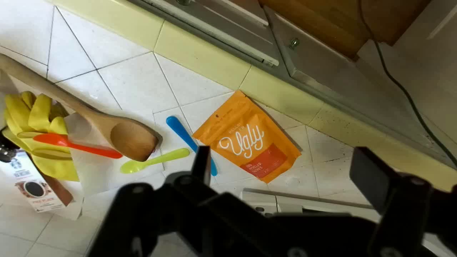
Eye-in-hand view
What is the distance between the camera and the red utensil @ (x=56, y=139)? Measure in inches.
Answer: 18.7 in.
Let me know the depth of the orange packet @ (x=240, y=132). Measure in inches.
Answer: 19.3 in.
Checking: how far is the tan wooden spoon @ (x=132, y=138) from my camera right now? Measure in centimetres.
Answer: 50.5 cm.
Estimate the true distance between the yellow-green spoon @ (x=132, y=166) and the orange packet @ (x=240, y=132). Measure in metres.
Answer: 0.249 m.
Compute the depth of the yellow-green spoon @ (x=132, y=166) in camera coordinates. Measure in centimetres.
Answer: 56.0 cm.
